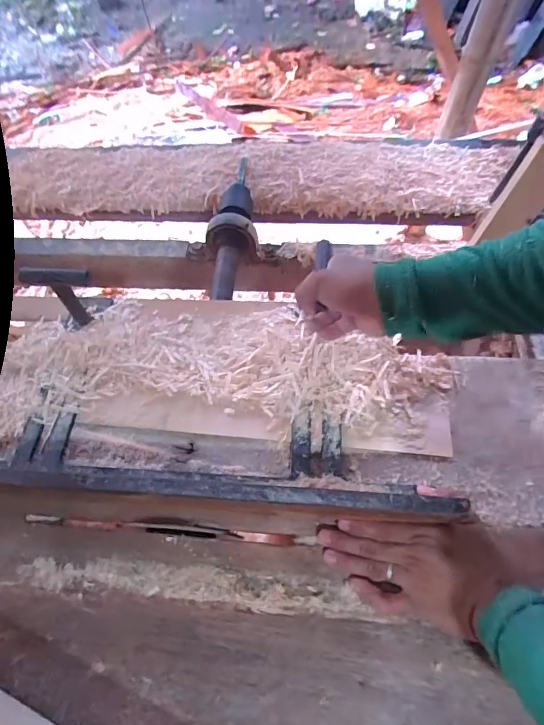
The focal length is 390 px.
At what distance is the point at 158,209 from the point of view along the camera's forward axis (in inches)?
32.98

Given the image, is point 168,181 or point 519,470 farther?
point 168,181

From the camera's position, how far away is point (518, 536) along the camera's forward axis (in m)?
0.428

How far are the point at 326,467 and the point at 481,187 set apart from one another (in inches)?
26.85

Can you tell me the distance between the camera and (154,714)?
369 millimetres

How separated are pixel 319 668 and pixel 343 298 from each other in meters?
0.356

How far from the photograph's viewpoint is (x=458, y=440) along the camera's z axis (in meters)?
0.471

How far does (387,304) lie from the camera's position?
0.368m

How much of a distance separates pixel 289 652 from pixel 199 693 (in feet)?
0.301

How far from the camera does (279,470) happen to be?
467 millimetres

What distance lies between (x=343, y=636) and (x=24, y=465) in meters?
0.407

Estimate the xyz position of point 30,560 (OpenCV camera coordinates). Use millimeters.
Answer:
(-267, 219, 435)

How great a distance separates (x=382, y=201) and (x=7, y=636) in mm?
865

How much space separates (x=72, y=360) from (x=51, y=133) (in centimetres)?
242.9

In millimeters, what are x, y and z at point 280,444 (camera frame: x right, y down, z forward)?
(10, 100, 478)

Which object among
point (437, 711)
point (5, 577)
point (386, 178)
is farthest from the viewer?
point (386, 178)

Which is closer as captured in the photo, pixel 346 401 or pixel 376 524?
pixel 376 524

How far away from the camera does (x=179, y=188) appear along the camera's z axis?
83.3cm

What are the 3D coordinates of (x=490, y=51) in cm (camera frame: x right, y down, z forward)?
(55.6, -79.2, 100.6)

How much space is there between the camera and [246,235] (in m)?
0.702

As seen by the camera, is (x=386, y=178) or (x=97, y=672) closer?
(x=97, y=672)

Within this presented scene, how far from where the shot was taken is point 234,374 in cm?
51.9

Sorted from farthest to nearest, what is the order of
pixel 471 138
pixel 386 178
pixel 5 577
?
1. pixel 471 138
2. pixel 386 178
3. pixel 5 577
